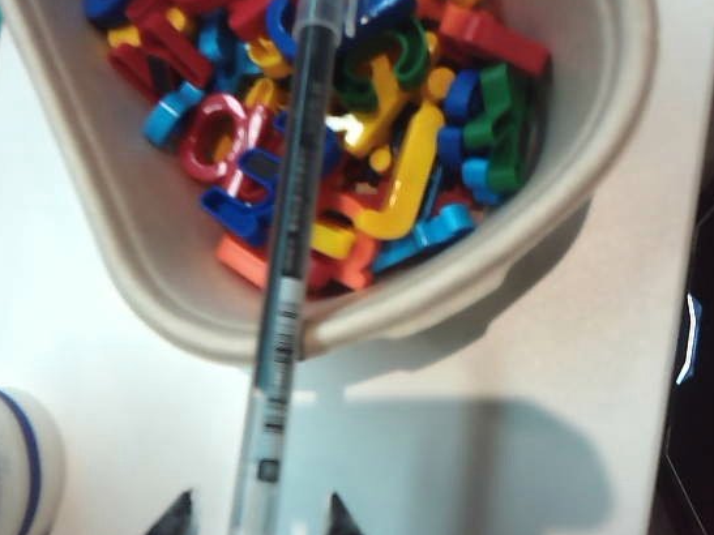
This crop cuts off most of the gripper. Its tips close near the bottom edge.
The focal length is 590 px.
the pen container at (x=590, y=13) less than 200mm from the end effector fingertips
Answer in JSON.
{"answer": true}
